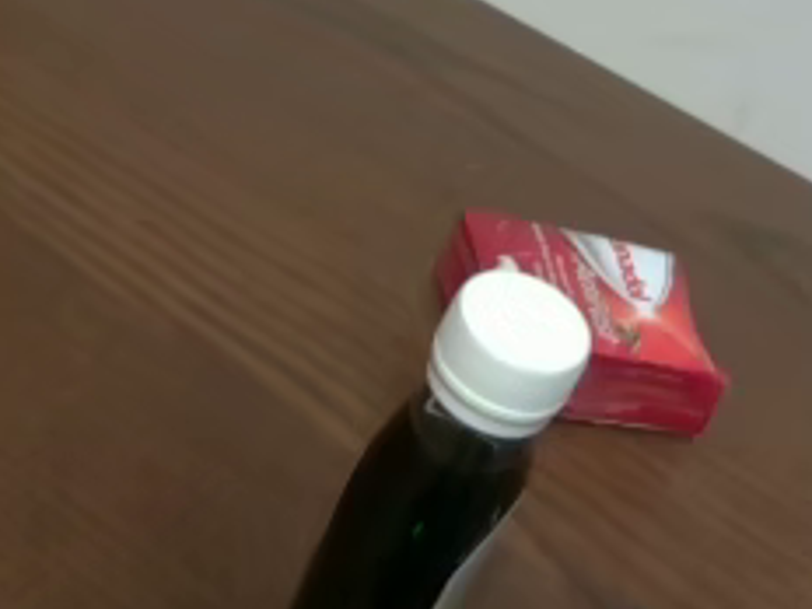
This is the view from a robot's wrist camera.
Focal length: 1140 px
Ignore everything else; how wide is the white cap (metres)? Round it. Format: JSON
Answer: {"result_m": 0.03}
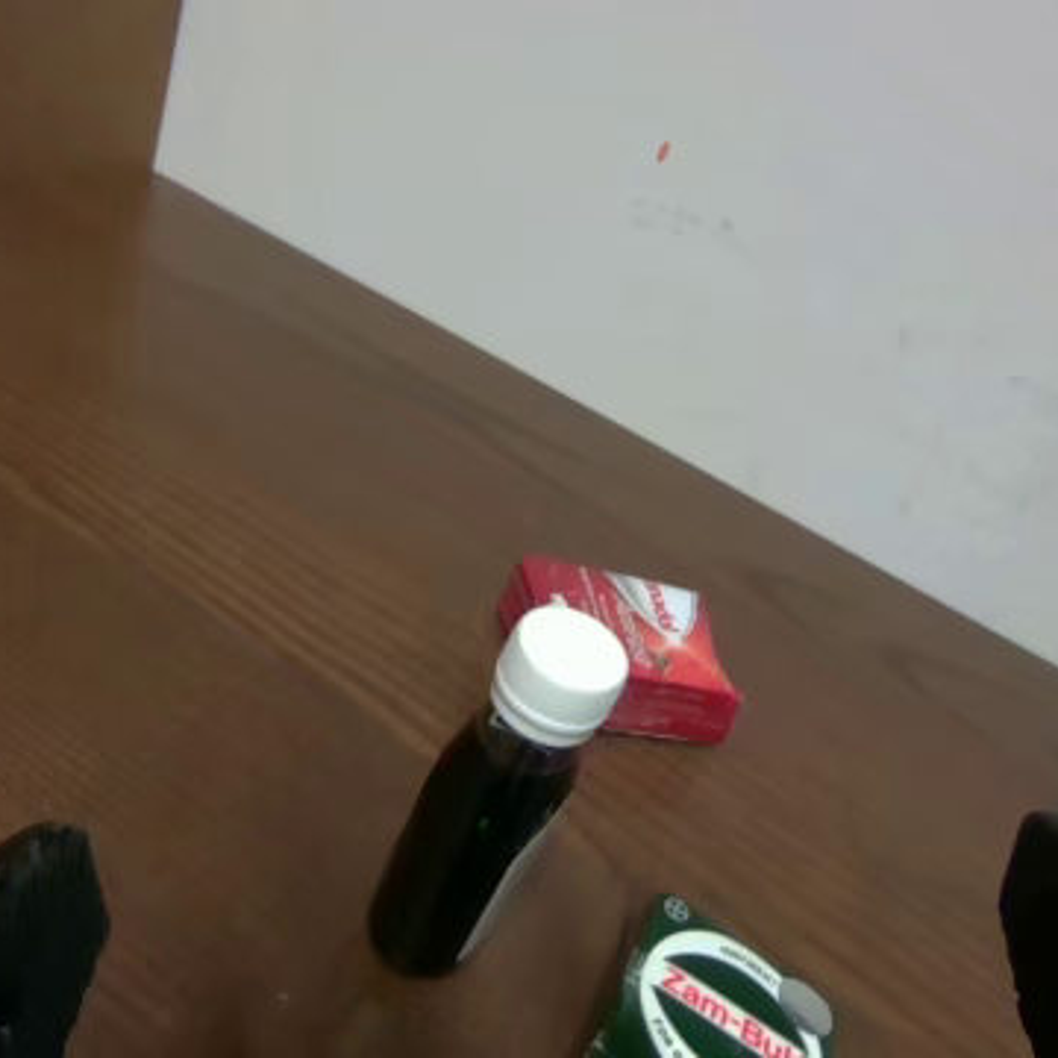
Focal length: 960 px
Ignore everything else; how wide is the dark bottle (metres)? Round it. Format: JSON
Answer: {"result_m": 0.03}
